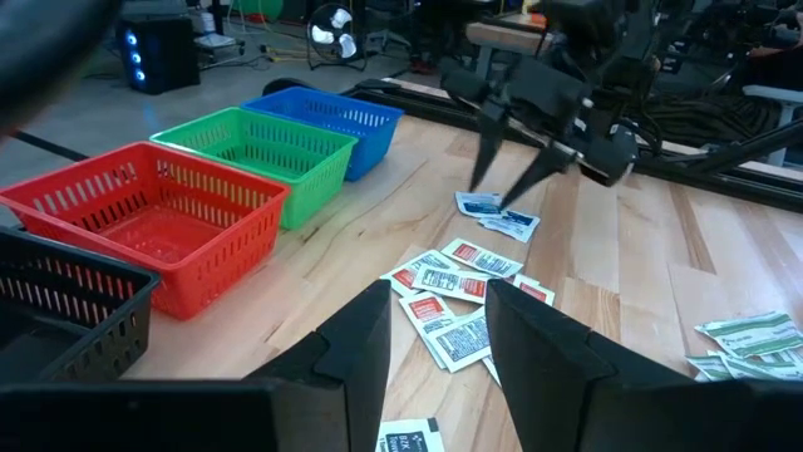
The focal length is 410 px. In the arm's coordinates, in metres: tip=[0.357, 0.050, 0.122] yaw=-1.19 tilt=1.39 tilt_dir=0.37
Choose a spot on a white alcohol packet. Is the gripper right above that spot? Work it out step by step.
White alcohol packet: at (464, 251)
Going straight down, the gripper lands: below the picture
Error right in the picture: about 0.051 m
Error up in the picture: about 0.212 m
Picture right, in the arm's axes = (cos(yaw), sin(yaw)) = (cos(-1.19), sin(-1.19)) = (0.372, -0.928)
Picture up, in the arm's axes = (-sin(yaw), cos(yaw)) = (0.928, 0.372)
Move = error right * picture right + error up * picture up = 0.051 * (0.372, -0.928) + 0.212 * (0.928, 0.372) = (0.216, 0.032) m
Goal = tip + move = (0.357, 0.050) + (0.216, 0.032) = (0.573, 0.082) m
Length of the move = sqrt(0.216^2 + 0.032^2) = 0.218 m
Lined up (within 0.02 m)? 0.218 >= 0.02, so no
